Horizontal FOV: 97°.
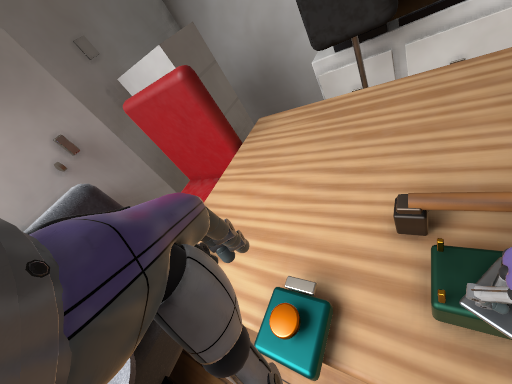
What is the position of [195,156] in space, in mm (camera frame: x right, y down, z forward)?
(-336, -197, 1262)

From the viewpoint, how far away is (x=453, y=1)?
1.03 meters

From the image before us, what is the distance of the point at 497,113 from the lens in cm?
51.9

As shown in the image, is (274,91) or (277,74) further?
(274,91)

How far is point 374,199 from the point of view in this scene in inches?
20.81

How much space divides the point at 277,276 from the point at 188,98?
78.7 centimetres

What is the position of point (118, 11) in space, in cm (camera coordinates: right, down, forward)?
(-116.4, -152.7, 192.4)

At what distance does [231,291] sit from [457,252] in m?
0.39

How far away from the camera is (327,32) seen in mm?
1047

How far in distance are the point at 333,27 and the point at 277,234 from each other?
3.263ft

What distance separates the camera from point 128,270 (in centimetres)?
6.1

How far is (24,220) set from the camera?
54.02 inches

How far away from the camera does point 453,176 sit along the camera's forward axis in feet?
1.55

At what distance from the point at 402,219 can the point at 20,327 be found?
18.98 inches

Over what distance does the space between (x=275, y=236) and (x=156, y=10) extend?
8.687 feet

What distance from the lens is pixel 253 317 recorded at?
0.48 m

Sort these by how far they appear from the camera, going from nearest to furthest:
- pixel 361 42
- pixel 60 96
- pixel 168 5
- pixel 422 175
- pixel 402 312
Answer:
pixel 402 312 < pixel 422 175 < pixel 361 42 < pixel 60 96 < pixel 168 5

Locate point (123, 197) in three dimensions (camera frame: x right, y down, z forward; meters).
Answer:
(-1.052, 0.044, 1.806)

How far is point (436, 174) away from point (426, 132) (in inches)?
6.00

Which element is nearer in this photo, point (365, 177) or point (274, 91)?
point (365, 177)

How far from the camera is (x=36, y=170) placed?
1.42 metres

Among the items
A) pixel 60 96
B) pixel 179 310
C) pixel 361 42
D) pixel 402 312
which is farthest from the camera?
pixel 60 96

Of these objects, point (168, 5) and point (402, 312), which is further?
point (168, 5)
